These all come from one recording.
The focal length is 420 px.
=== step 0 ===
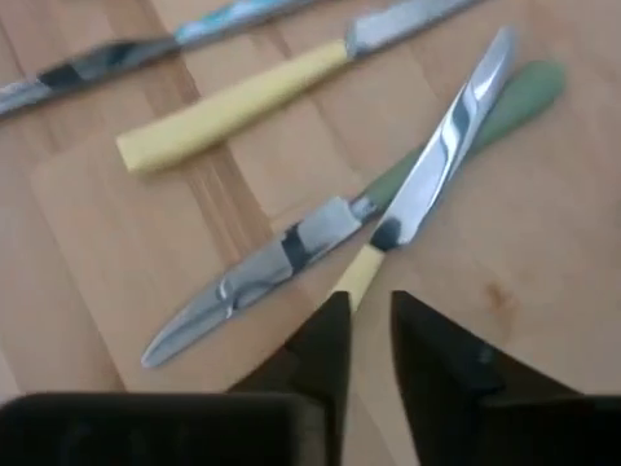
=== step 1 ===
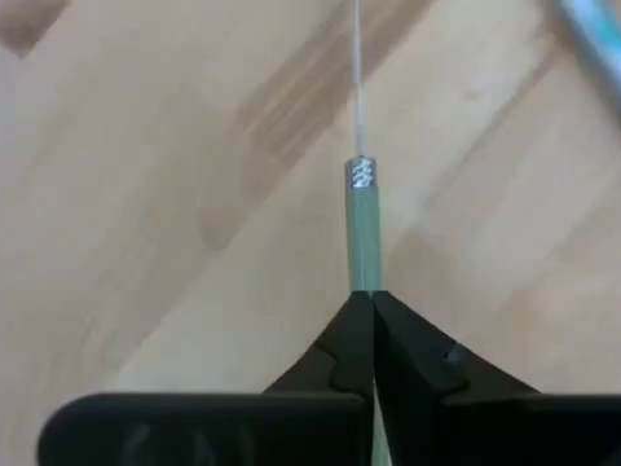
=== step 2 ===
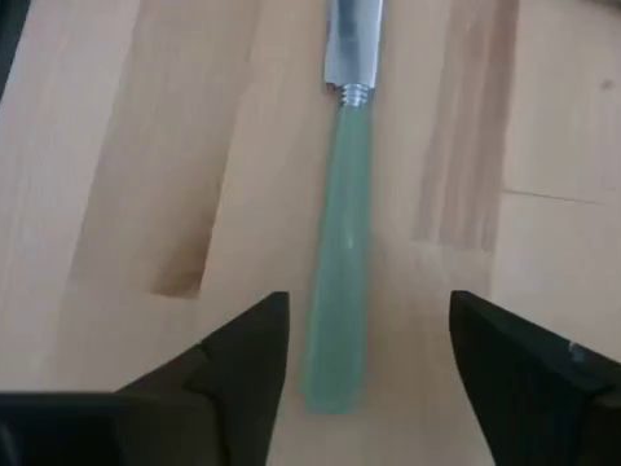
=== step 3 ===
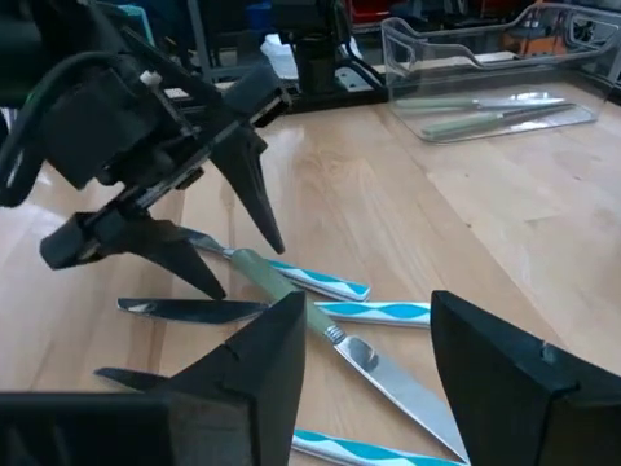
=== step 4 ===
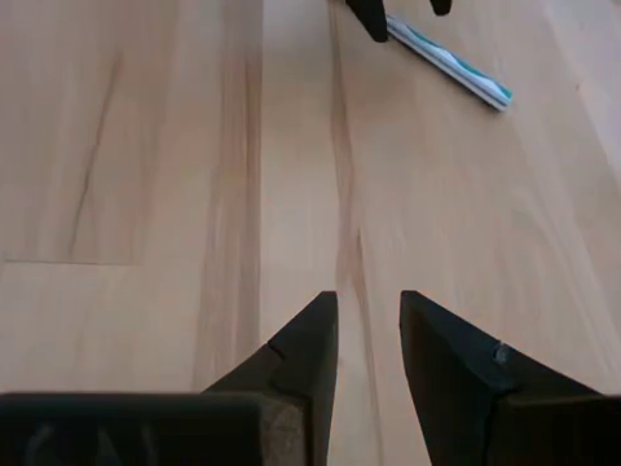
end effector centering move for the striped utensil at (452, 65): Right 6.9 centimetres, up 6.3 centimetres
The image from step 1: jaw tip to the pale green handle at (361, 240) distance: 4.3 centimetres
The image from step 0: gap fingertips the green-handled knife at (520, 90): 12.5 centimetres
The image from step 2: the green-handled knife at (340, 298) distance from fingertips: 2.3 centimetres
